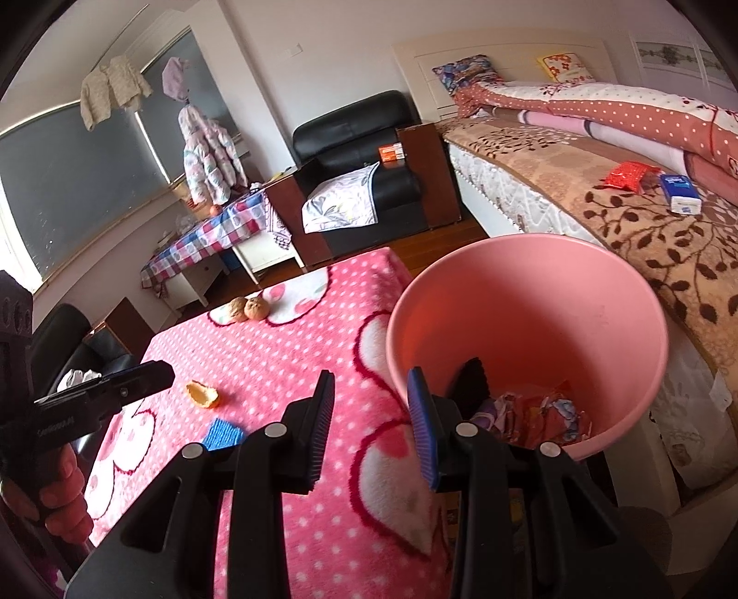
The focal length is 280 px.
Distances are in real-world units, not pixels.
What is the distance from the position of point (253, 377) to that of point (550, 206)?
22.41 inches

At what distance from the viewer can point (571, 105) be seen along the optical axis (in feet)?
1.499

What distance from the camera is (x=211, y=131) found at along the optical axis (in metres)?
1.431

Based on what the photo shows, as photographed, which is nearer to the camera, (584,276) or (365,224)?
(584,276)

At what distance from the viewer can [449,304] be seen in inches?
10.98

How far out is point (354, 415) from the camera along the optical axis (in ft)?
0.673

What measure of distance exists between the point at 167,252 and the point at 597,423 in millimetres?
2211

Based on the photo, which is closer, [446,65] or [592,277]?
[592,277]

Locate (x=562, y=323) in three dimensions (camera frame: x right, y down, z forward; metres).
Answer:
(0.218, 0.022, 0.269)

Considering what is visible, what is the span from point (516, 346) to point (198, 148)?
1979 millimetres

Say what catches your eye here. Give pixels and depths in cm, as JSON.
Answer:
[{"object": "pink bin", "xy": [530, 323], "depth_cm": 29.5}]

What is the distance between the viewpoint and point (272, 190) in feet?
4.379

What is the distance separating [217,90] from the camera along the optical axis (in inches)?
56.88

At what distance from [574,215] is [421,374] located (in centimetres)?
41.2

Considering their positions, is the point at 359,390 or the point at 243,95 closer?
the point at 359,390

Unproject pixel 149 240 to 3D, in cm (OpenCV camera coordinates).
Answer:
(-180.9, -51.8, 176.6)

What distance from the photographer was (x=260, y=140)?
170.9 cm

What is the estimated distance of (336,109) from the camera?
1.644 meters
